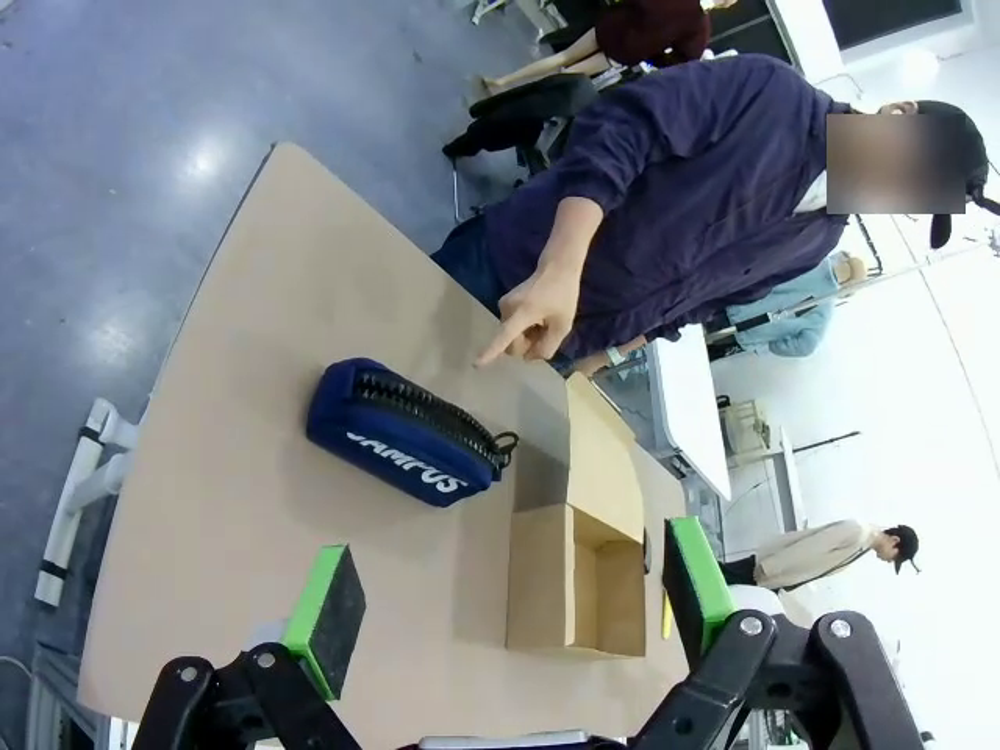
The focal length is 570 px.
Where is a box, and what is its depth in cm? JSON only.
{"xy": [564, 542], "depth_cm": 67.7}
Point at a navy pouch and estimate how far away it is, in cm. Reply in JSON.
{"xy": [372, 417], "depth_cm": 48.3}
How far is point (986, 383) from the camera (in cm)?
299.9
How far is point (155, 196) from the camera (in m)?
1.258
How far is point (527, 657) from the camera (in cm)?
68.1
